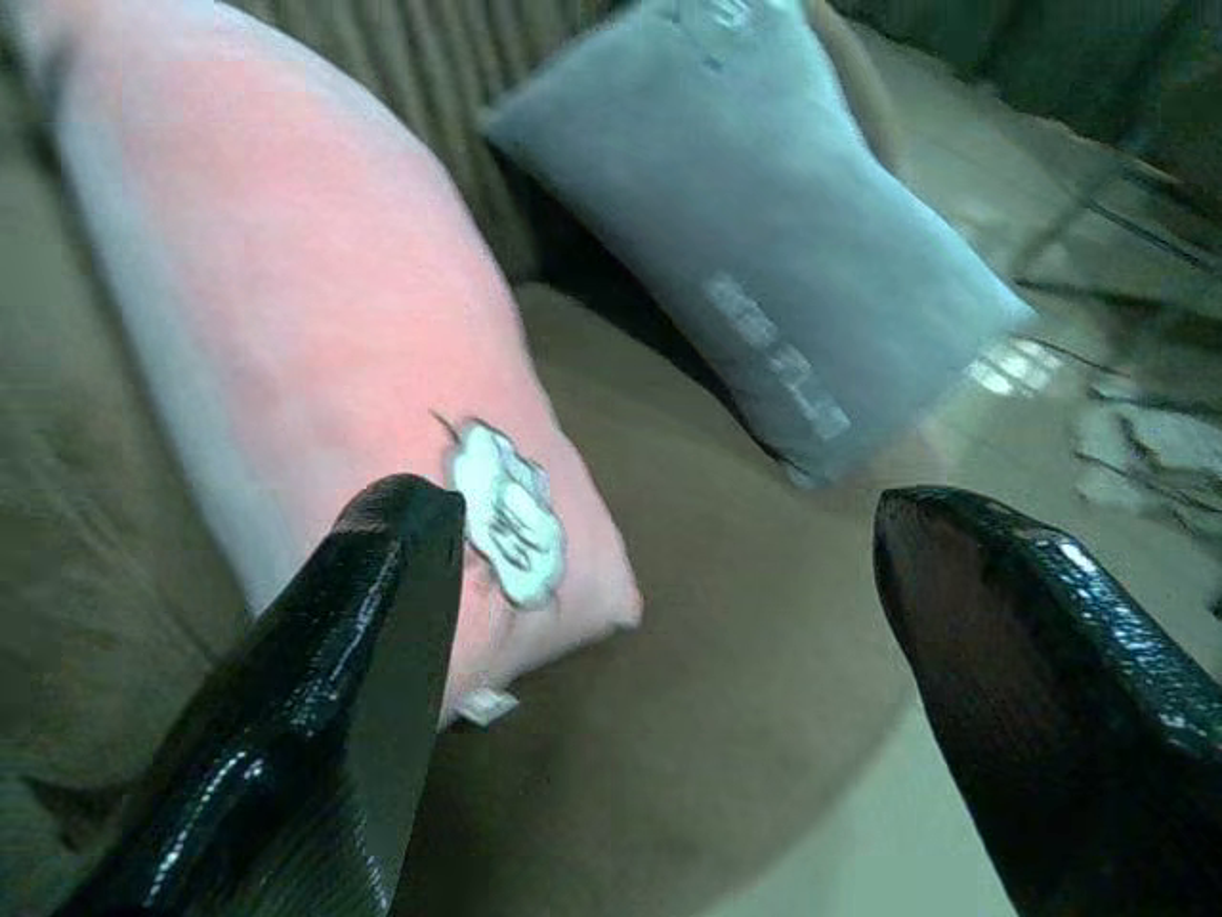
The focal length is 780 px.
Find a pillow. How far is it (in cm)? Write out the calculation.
Pixel: (694, 128)
Opposite edges: (660, 304), (856, 127)
Apparent span = sqrt((856 - 660)**2 + (304 - 127)**2) = 264 px
True span ~ 19.9 cm
Distance = focal length * true span / apparent span = 780 * 19.9 / 264 = 58.8 cm
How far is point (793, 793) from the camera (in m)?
0.460
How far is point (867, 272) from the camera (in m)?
0.569
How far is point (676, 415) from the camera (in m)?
0.614
